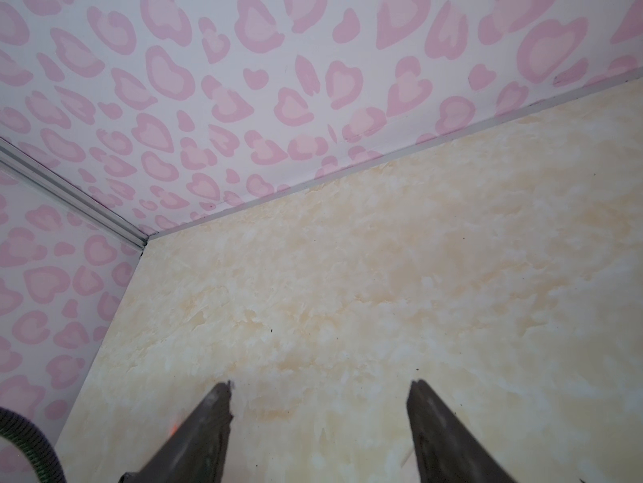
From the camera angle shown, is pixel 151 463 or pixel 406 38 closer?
pixel 151 463

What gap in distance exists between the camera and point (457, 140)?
0.42m

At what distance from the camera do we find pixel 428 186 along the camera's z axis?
397 millimetres

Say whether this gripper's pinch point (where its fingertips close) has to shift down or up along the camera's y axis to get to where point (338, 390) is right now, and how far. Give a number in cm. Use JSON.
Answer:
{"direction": "down", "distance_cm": 10.8}

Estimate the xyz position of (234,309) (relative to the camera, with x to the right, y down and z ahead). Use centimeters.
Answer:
(-14.3, 10.4, 44.0)

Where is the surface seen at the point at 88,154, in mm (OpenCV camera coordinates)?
(-467, -163, 534)

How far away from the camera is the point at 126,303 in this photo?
1.925ft

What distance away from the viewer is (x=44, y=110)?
464mm

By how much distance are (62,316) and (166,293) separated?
0.25 meters

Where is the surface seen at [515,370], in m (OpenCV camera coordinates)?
(0.178, 0.111, 0.251)

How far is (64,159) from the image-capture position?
54.6cm

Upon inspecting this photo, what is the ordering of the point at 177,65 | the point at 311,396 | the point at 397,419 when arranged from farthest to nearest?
the point at 177,65, the point at 311,396, the point at 397,419

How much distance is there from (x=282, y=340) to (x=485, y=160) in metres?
0.36

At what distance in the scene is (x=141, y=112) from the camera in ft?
1.51

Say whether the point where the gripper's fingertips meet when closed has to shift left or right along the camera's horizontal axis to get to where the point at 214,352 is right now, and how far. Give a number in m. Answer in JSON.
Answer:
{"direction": "left", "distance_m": 0.162}

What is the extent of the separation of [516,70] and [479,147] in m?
0.11

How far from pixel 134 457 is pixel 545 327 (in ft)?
1.77

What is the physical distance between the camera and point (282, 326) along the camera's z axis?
1.256 ft

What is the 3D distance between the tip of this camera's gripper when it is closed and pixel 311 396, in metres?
0.25

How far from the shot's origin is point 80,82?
0.42 metres

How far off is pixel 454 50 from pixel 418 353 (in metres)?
0.37

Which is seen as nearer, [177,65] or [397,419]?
[397,419]

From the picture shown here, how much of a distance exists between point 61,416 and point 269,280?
0.53 meters

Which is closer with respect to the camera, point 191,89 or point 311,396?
point 311,396

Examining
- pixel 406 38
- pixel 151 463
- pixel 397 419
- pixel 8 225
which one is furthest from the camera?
pixel 8 225

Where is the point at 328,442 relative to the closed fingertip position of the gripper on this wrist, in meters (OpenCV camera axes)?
(0.009, 0.149, 0.192)

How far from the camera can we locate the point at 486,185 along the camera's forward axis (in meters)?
0.36
